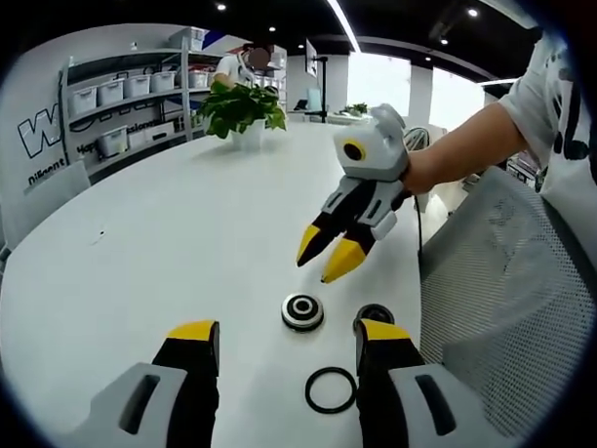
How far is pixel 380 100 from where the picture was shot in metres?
4.176

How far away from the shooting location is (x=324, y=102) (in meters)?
1.852

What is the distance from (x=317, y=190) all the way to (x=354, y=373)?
38.0 cm

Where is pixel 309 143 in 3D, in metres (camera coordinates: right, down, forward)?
(0.052, -0.367, 0.900)

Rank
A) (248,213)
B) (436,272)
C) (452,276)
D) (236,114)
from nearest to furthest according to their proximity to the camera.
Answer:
(452,276) → (436,272) → (248,213) → (236,114)

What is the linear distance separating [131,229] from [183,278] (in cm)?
21.9

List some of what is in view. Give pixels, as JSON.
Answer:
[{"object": "loose black rubber ring", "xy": [330, 389]}]

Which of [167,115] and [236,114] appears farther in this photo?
[167,115]

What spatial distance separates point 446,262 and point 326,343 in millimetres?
212

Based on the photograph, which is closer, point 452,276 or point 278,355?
point 278,355

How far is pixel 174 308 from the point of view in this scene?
0.648 feet

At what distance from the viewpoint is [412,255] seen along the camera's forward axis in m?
0.289

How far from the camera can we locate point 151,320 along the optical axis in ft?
0.582

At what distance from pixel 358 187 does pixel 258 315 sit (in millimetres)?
185

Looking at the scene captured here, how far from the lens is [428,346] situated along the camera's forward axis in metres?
0.185

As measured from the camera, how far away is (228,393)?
0.420 ft

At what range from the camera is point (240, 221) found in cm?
35.7

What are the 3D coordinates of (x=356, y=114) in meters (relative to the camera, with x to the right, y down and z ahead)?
(1.142, -2.155, 3.564)
